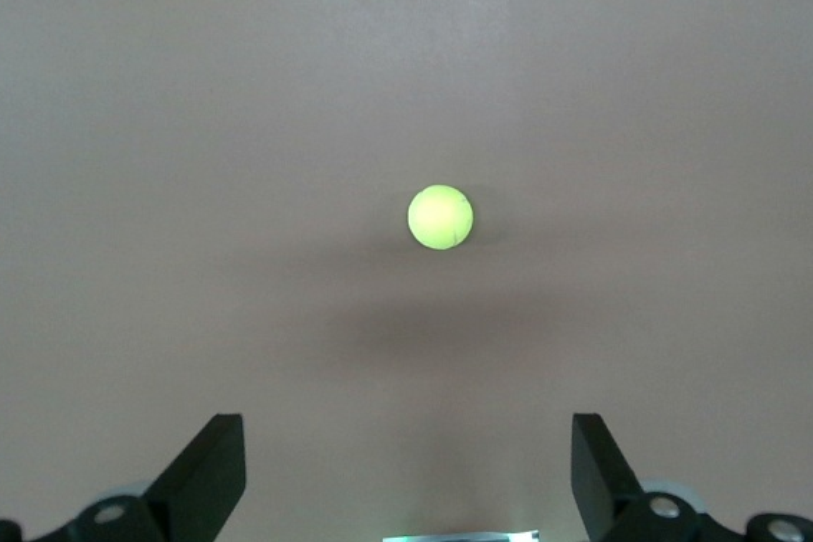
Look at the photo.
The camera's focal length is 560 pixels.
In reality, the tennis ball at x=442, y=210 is 0.06 metres wide.
